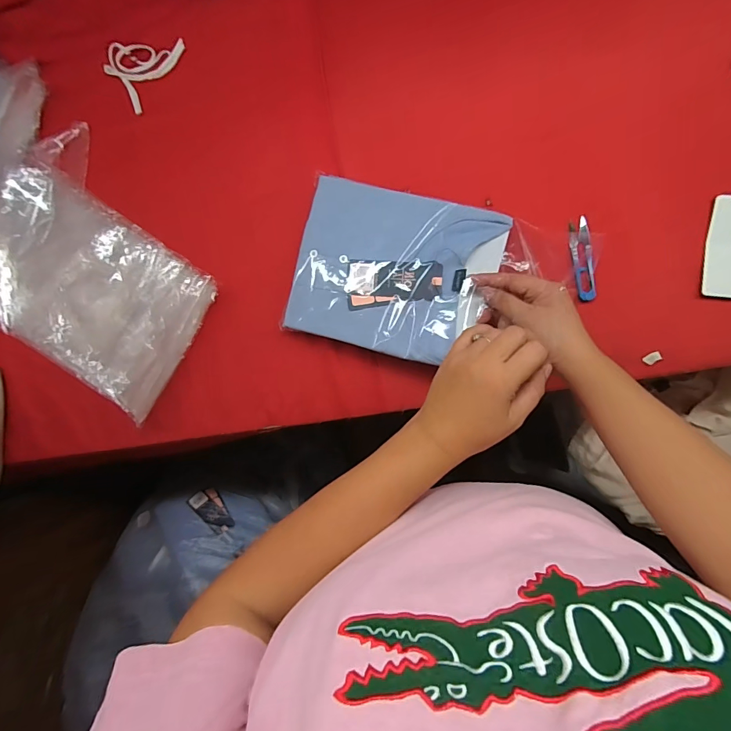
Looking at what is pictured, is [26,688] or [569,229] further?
[26,688]

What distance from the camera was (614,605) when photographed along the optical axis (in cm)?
21.2

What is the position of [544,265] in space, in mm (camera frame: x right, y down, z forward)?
(232, -129, 519)

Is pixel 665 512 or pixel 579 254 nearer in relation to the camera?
pixel 665 512

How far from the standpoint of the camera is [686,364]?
50.0 centimetres

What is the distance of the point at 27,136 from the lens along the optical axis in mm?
615

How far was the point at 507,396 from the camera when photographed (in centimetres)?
34.6

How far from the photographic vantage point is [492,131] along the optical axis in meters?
0.548

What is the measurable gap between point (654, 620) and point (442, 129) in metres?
0.585

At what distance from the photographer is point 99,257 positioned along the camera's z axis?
609mm

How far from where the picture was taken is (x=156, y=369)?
23.00 inches

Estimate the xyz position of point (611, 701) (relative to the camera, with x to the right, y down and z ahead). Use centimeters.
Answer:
(10.7, 14.6, 17.4)

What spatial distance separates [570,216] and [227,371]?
0.505m

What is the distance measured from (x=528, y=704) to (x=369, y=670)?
7.4 centimetres

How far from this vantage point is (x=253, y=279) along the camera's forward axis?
564mm

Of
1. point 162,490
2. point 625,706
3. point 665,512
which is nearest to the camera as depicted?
point 625,706

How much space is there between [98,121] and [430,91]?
1.632ft

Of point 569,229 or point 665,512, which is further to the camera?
point 569,229

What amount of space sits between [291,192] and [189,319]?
0.771ft

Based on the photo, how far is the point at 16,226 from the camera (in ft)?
2.081

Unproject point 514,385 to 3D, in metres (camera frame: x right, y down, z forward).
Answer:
(0.128, 0.017, 0.345)

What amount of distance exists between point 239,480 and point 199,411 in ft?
1.891

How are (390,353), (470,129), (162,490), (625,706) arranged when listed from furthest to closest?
(162,490), (470,129), (390,353), (625,706)
